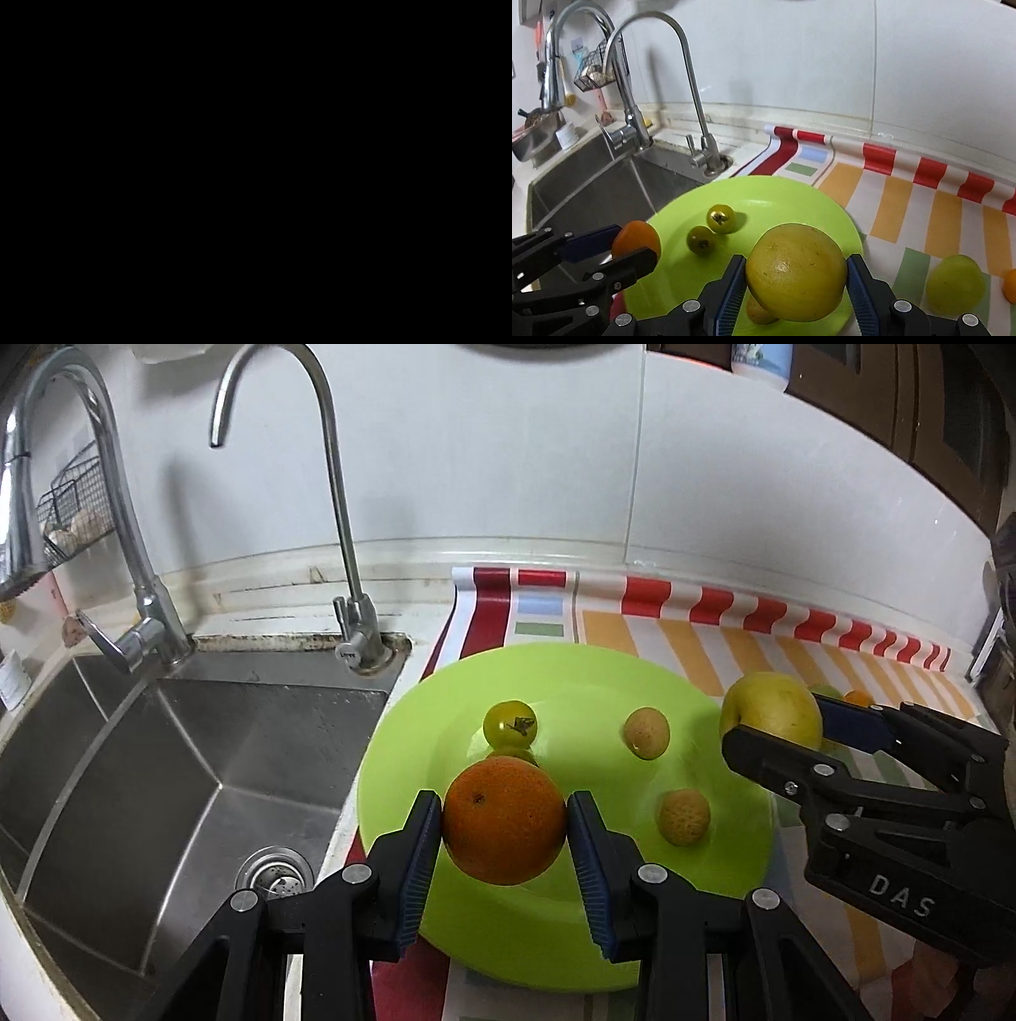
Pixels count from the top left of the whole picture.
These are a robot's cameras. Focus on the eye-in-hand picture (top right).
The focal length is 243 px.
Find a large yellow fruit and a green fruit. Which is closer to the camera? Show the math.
Large yellow fruit: pixel (793, 278), depth ≈ 9.7 cm
Green fruit: pixel (954, 284), depth ≈ 13.7 cm
Compare the depths: 9.7 < 13.7
Closer: large yellow fruit
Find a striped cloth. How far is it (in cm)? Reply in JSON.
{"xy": [950, 207], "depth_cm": 24.8}
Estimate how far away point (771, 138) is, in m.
0.382
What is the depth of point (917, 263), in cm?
19.7
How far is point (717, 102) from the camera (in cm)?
41.8
